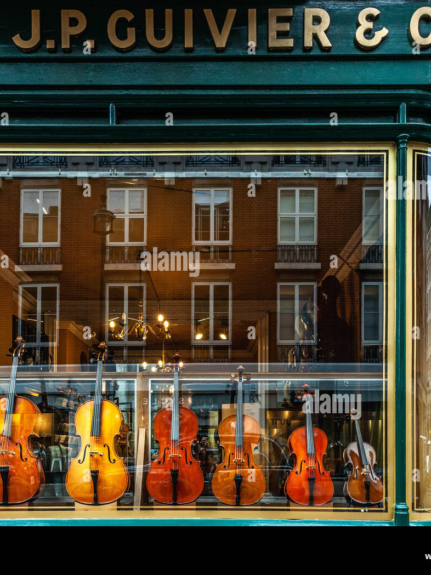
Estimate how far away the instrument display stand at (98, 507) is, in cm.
514.5
